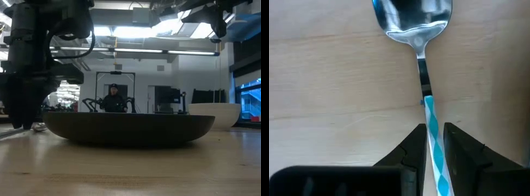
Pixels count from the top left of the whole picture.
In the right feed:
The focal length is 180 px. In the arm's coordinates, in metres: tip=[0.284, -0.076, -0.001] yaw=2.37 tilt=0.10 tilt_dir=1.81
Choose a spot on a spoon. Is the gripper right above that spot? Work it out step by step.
Spoon: pixel (423, 73)
Spot straight below the gripper: (430, 130)
Offset right in the image ~ -0.004 m
Offset up in the image ~ 0.034 m
Image right, in the arm's axes = (cos(yaw), sin(yaw)) = (cos(2.37), sin(2.37)) = (-0.717, 0.697)
Image up, in the arm's axes = (-sin(yaw), cos(yaw)) = (-0.697, -0.717)
Move = offset right * image right + offset up * image up = -0.004 * (-0.717, 0.697) + 0.034 * (-0.697, -0.717) = (-0.021, -0.027) m
Goal = tip + move = (0.284, -0.076) + (-0.021, -0.027) = (0.263, -0.103) m
Length of the move = sqrt((-0.021)**2 + (-0.027)**2) = 0.034 m
Lined up (within 0.02 m)? 0.034 >= 0.02, so no
